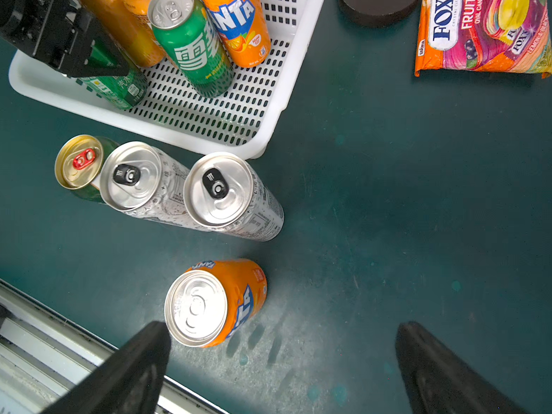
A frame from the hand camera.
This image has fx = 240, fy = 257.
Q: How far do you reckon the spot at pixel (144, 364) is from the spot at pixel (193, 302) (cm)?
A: About 11.6 centimetres apart.
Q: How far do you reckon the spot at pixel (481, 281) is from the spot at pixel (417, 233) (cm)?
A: About 8.0 centimetres apart.
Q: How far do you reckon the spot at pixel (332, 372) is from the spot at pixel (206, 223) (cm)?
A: About 22.3 centimetres apart.
